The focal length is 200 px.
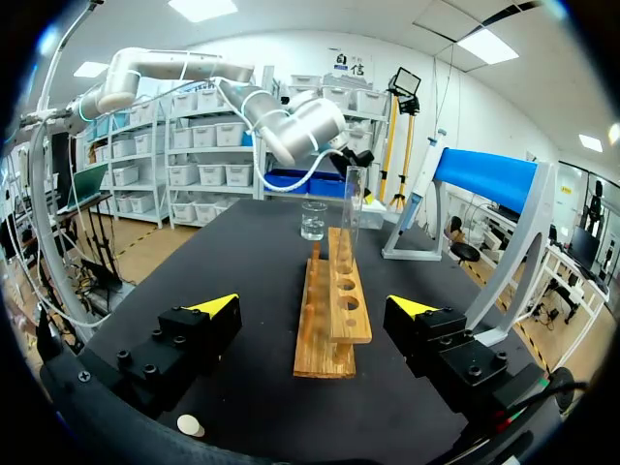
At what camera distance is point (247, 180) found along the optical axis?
1.96 metres

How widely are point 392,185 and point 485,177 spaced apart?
7.615 ft

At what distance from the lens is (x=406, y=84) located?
133.3 centimetres

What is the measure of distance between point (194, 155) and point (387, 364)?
9.389ft

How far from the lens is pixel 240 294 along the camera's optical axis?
0.30 metres

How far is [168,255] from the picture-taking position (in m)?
1.60

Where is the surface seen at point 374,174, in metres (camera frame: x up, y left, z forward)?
(0.609, -0.695, 2.244)

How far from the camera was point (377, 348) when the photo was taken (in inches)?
8.78

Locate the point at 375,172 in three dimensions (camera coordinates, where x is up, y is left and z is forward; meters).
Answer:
(0.628, -0.703, 2.225)

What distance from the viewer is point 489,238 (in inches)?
79.77

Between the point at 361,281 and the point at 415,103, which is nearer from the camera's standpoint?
the point at 361,281

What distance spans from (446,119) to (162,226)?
157.41 inches

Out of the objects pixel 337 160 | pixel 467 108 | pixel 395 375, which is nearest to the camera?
pixel 395 375

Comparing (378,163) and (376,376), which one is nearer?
(376,376)

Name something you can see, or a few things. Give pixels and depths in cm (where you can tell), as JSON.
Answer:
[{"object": "wooden rack", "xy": [334, 316], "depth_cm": 17.3}, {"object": "stopper", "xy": [190, 424]}, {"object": "beaker", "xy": [314, 221]}, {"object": "test tube", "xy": [353, 208], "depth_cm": 21.0}]

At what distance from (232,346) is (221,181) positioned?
2063mm

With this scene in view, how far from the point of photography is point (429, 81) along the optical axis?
1.84m

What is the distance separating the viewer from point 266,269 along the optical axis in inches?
14.75
